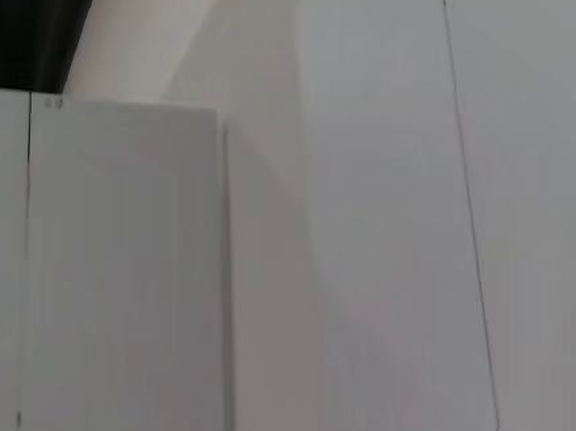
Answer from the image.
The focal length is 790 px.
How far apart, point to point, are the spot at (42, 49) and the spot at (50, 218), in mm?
2193 millimeters

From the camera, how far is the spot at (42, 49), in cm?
348.6 centimeters

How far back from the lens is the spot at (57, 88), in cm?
365.4 centimeters

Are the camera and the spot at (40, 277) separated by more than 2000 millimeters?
No

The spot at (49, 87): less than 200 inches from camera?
Yes

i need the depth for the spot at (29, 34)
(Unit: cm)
384.0 centimeters

